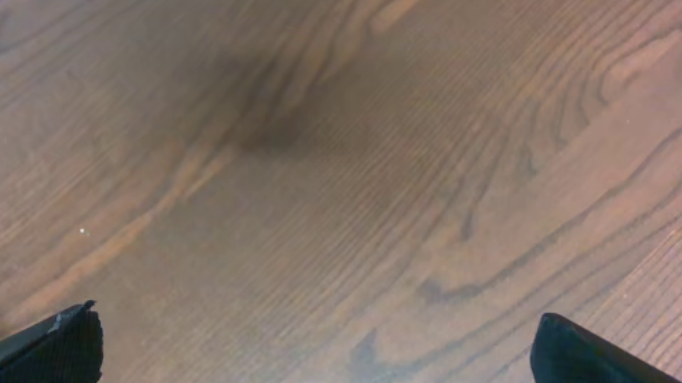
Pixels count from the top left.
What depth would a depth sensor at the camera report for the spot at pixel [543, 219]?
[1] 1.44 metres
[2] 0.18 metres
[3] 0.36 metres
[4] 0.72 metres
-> [3]
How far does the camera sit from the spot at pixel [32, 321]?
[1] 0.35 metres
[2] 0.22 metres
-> [1]
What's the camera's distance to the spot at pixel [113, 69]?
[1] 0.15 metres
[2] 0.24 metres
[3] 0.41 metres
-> [3]
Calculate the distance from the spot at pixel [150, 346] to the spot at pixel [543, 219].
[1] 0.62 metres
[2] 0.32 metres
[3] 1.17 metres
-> [2]
